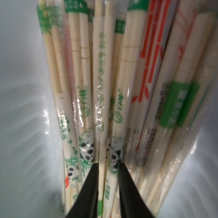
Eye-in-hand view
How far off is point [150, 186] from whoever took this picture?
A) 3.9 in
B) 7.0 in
A) 3.9 in

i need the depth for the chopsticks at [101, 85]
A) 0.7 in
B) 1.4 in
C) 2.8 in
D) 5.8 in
C) 2.8 in

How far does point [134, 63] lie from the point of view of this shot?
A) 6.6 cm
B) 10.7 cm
A) 6.6 cm

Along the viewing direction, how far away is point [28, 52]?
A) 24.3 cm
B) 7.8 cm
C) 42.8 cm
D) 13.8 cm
B) 7.8 cm

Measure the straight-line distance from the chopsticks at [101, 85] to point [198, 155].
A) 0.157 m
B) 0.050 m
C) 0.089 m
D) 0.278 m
C) 0.089 m

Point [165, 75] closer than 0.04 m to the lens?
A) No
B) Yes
A) No

